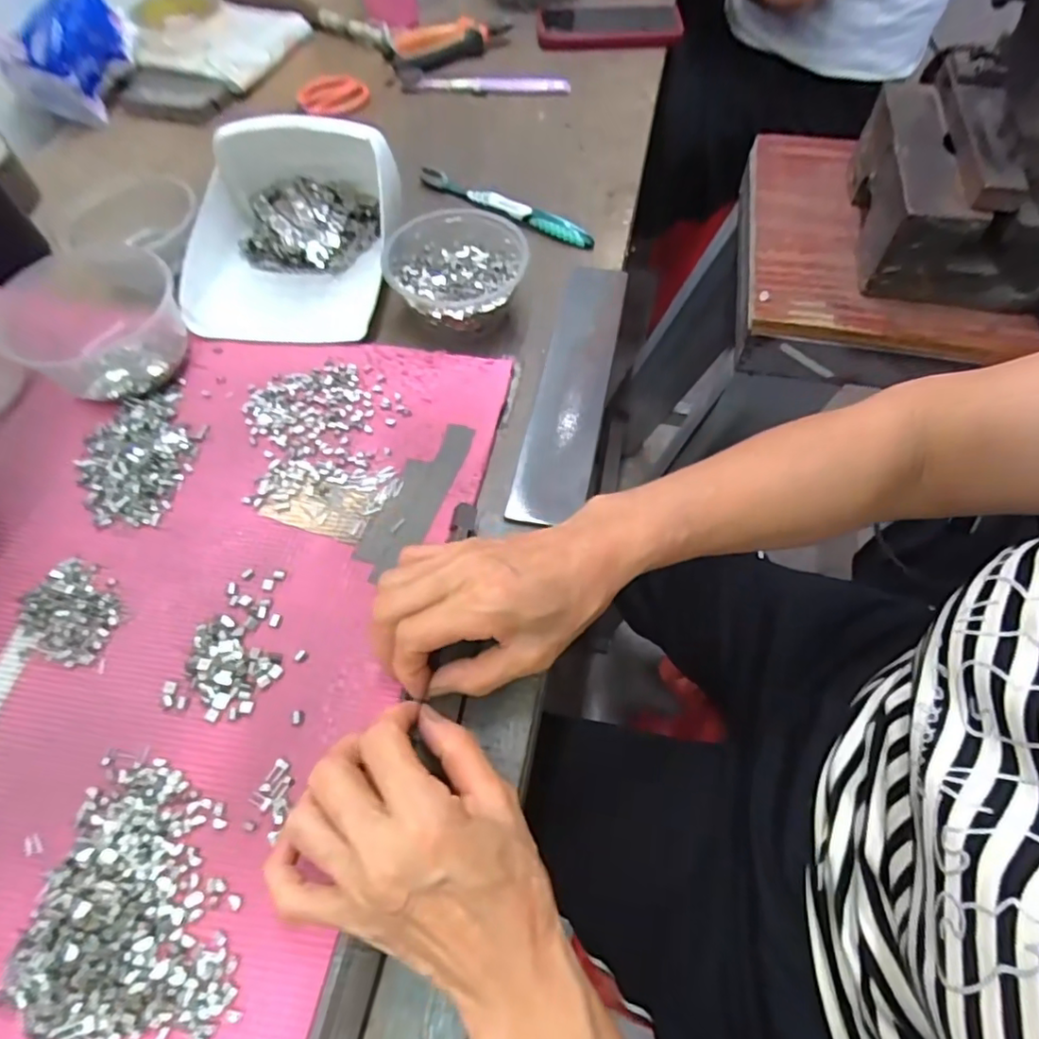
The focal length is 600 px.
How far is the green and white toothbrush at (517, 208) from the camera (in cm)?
54.5
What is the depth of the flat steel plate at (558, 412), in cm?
44.5
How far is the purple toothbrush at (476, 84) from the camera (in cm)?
66.5
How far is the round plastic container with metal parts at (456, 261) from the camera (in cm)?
46.7
